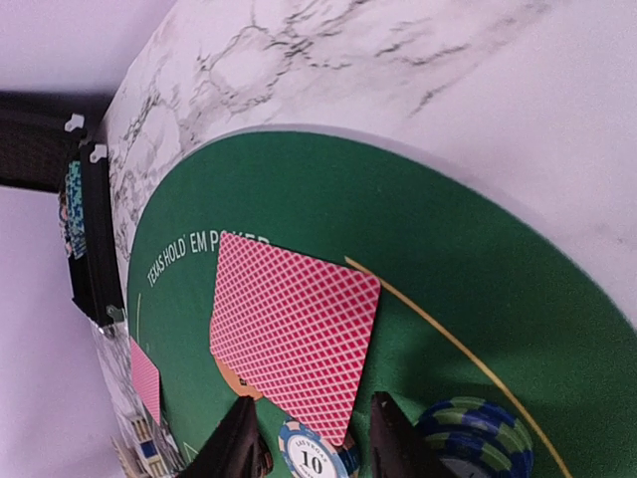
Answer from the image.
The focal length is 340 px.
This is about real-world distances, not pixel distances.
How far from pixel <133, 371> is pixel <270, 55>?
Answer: They're about 13.5 inches apart.
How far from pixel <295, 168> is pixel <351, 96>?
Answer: They're about 1.3 inches apart.
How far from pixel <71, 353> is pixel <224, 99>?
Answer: They're about 29.6 inches apart.
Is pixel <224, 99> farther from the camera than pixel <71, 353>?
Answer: no
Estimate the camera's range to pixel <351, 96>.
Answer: Depth: 4.0 inches.
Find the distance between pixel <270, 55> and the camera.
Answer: 5.0 inches from the camera.
